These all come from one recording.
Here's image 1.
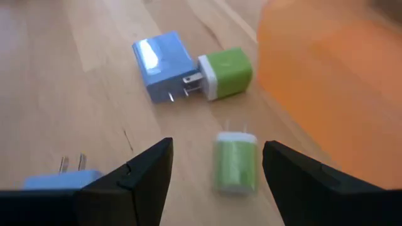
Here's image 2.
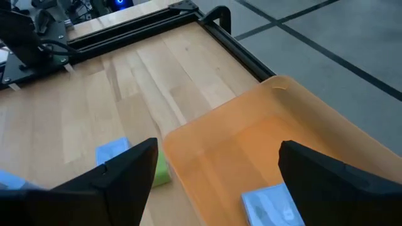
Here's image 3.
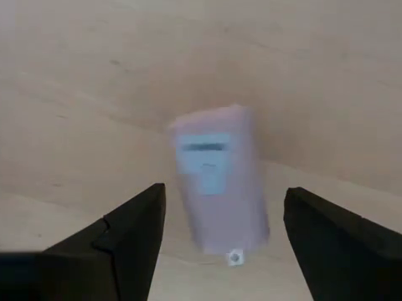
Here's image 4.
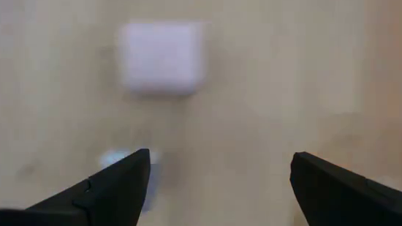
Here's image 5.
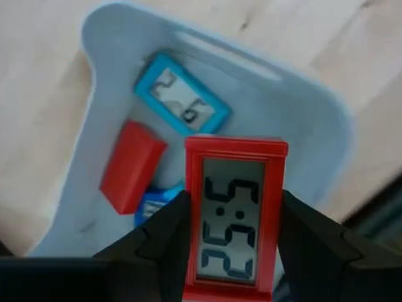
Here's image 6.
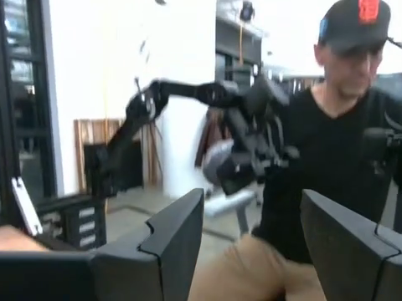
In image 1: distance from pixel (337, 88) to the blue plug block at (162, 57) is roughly 159 millimetres
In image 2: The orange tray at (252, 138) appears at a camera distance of 290 millimetres.
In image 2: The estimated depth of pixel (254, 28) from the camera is 1956 millimetres.
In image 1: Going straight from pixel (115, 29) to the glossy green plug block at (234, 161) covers 208 millimetres.
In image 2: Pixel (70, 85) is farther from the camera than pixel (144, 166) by 316 millimetres.
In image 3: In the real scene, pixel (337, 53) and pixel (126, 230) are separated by 107 millimetres, point to point.
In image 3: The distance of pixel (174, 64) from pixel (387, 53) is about 90 millimetres.
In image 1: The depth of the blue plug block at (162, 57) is 176 millimetres.
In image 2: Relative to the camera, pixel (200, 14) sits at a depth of 486 millimetres.
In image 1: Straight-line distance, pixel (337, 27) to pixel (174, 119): 208 millimetres.
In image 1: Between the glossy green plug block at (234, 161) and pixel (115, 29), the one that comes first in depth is the glossy green plug block at (234, 161).
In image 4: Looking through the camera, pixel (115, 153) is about 156 millimetres away.
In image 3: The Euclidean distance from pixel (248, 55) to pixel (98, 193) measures 92 millimetres.
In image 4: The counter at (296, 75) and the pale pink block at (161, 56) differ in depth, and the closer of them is the pale pink block.
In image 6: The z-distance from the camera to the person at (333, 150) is 575 millimetres.
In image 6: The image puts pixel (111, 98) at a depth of 3627 millimetres.
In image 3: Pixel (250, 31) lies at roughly 112 millimetres from the camera.
